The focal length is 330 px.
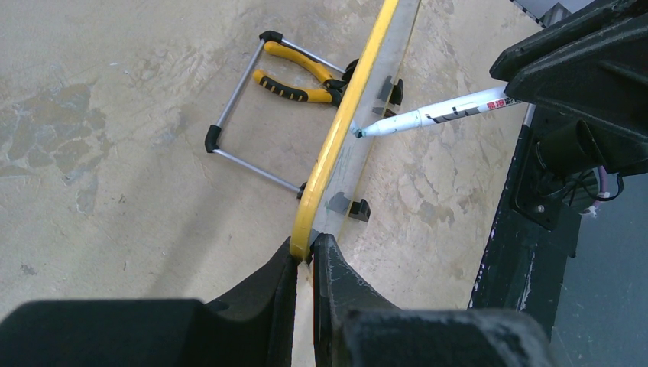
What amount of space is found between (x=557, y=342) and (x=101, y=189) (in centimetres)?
49.8

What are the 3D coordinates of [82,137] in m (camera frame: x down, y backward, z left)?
(-0.042, -0.275, 0.210)

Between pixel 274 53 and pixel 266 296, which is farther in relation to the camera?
pixel 274 53

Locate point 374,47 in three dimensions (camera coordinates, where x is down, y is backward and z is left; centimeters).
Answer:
(-5.1, -12.0, -1.7)

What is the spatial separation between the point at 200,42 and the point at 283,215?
195mm

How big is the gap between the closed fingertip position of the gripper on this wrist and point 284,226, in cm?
16.9

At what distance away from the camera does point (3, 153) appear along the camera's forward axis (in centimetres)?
25.5

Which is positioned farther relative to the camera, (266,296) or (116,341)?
(266,296)

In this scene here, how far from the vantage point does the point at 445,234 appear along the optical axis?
0.370 metres

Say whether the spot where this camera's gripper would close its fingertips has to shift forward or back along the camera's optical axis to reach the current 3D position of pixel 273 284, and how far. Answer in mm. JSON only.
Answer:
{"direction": "back", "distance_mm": 60}

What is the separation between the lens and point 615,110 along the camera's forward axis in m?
0.149

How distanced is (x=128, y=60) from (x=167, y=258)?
0.617ft

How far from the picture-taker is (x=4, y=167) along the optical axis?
0.831ft

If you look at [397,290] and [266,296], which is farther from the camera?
[397,290]

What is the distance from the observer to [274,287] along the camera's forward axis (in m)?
0.086

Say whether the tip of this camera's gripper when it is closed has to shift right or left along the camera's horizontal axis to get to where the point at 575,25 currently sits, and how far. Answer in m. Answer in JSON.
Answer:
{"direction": "right", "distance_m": 0.119}

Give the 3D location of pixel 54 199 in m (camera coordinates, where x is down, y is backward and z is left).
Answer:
(0.010, -0.259, 0.219)

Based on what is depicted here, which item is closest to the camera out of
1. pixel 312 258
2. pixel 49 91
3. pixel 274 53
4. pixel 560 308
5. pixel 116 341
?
pixel 116 341

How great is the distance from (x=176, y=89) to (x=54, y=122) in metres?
0.101

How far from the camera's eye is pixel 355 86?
0.113 meters

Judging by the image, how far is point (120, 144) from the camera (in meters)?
0.284

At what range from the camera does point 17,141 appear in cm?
26.0

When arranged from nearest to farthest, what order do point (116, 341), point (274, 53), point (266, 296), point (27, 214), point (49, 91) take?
point (116, 341), point (266, 296), point (27, 214), point (49, 91), point (274, 53)

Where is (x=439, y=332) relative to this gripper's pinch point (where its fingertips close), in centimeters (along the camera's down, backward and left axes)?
(-1.0, 11.6, -1.9)

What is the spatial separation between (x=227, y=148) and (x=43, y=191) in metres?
0.147

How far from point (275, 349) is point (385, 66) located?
13.4cm

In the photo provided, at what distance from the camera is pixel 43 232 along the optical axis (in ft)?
0.824
